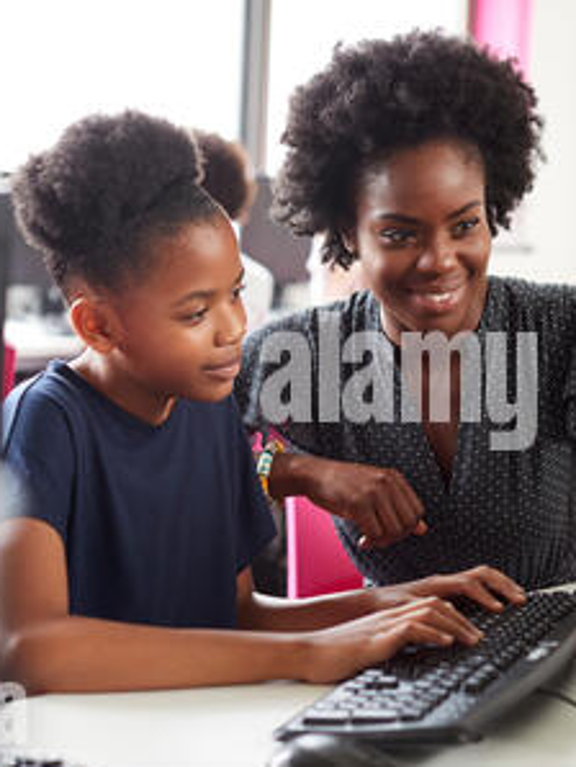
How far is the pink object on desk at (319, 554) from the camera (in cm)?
176.7
